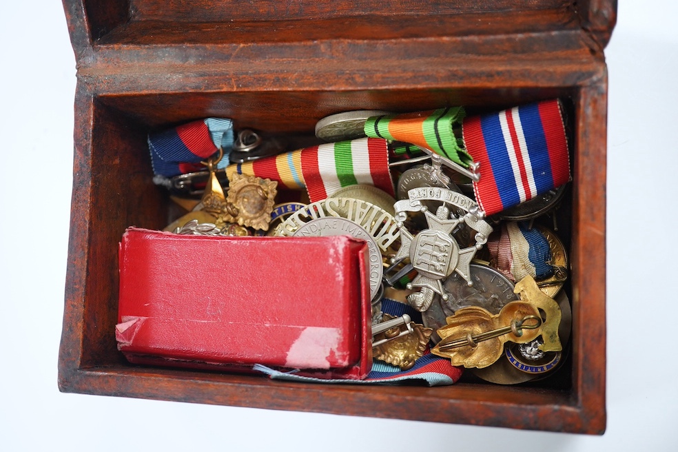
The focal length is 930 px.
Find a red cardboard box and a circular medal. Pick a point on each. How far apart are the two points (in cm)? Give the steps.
Red cardboard box: at (244, 302), depth: about 30.5 cm
Circular medal: at (347, 211), depth: about 32.9 cm
Offset across the image: about 4.5 cm
Depth offset = 32.9 - 30.5 = 2.4 cm
Distance = sqrt(offset across the image^2 + depth offset^2) = sqrt(4.5^2 + 2.4^2) = 5.1 cm
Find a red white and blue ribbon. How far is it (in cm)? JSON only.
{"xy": [386, 371], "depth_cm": 31.9}
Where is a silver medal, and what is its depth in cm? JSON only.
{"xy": [437, 242], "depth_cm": 31.3}
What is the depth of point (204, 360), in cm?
31.0
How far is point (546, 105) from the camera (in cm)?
29.9
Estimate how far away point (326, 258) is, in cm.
29.8
